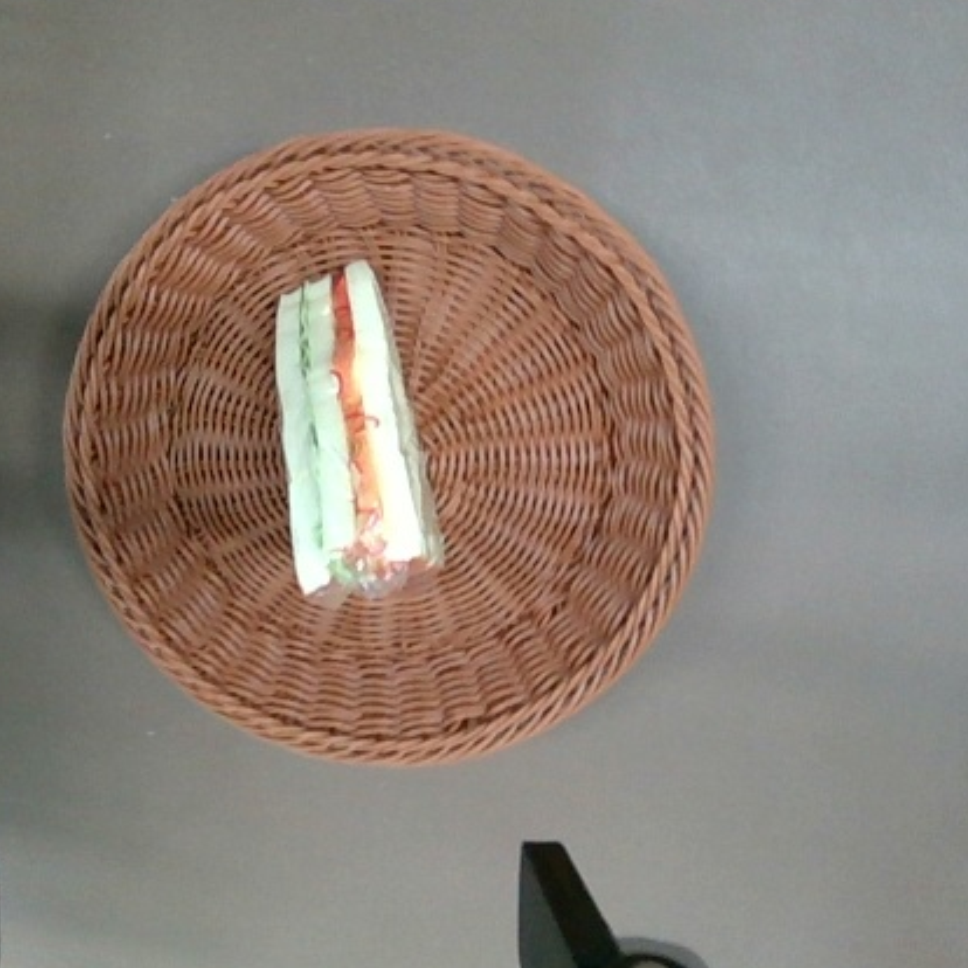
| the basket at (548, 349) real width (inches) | 11 |
